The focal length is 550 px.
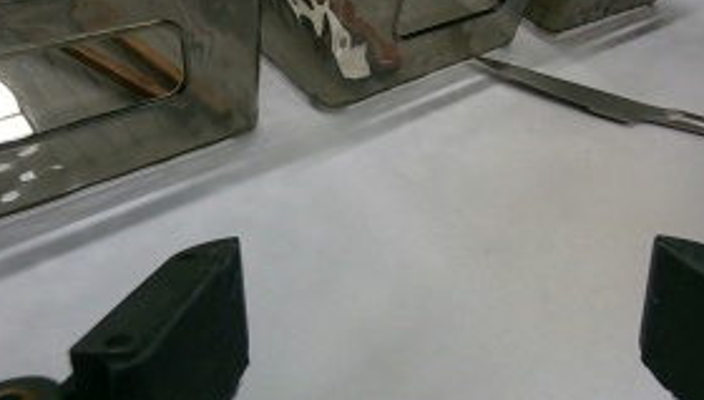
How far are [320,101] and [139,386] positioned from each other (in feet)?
0.69

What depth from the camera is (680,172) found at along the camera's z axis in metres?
0.28

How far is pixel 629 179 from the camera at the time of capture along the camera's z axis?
266mm

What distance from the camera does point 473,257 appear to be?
21.7 centimetres

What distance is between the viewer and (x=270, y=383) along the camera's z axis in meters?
0.17

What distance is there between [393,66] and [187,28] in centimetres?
11.0

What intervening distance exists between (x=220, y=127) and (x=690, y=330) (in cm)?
19.2

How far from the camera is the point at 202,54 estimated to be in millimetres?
203

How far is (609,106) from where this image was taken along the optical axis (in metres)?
0.30

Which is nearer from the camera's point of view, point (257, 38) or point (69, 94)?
point (257, 38)

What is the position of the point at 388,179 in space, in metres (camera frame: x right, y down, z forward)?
(0.016, -0.009, 0.241)

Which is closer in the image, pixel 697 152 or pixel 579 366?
pixel 579 366

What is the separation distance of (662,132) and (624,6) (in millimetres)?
134

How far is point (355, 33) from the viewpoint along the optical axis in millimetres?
237

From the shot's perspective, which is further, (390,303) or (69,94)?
(69,94)

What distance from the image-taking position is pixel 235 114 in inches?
9.18

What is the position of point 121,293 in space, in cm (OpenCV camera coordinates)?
(-7.5, 3.1, 18.6)
